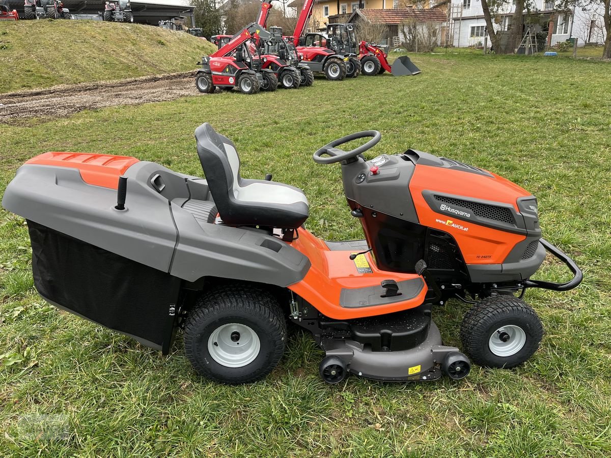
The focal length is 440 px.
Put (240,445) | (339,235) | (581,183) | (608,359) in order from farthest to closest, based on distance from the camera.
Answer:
1. (581,183)
2. (339,235)
3. (608,359)
4. (240,445)

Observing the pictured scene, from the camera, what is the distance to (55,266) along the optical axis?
2207 mm

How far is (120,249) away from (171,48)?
2662cm

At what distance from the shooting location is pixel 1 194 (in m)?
5.27

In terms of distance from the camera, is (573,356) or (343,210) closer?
(573,356)

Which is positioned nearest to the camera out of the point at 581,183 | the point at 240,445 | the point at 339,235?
the point at 240,445

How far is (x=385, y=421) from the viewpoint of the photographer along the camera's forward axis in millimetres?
2133

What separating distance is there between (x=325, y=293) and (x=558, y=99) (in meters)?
9.15

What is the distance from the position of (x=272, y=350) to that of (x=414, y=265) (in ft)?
2.98

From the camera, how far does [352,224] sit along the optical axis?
4184mm

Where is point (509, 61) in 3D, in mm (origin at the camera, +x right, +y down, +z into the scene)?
(9230, -7552, 19859)

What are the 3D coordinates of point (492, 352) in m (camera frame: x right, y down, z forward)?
(1.01, 0.67, 2.39)

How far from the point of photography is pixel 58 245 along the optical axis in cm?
216

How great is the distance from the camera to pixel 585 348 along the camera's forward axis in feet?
8.29

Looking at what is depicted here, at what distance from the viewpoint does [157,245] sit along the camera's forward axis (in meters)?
2.06

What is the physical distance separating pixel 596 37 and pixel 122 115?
3563 cm

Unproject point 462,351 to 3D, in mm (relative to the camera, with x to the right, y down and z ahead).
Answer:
(918, 718, 2580)

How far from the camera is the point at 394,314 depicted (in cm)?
248

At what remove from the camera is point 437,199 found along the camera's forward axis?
2240mm

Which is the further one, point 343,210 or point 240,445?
point 343,210

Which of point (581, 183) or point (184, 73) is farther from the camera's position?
point (184, 73)

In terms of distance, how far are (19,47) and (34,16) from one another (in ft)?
34.7

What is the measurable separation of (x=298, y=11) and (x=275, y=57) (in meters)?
43.9
